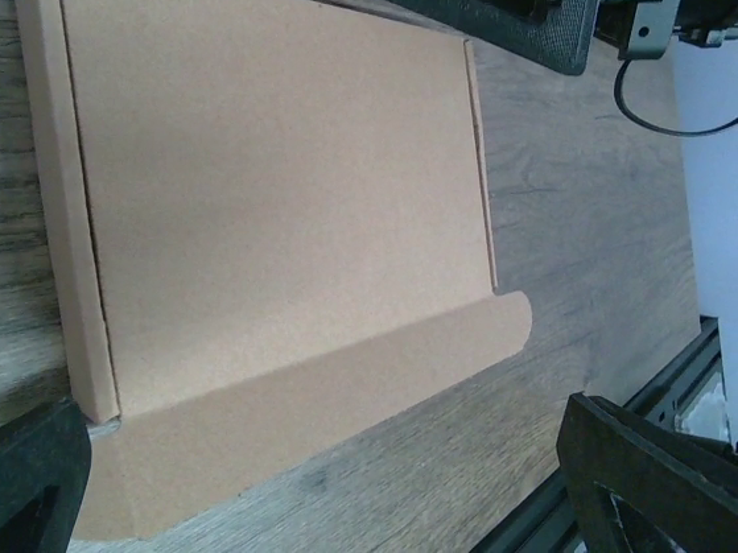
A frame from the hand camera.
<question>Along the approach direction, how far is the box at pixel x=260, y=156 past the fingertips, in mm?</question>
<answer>99 mm</answer>
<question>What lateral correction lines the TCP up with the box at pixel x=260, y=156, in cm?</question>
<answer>left by 2.1 cm</answer>
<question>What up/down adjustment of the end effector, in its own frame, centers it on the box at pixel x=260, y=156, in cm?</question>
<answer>up by 2.4 cm</answer>
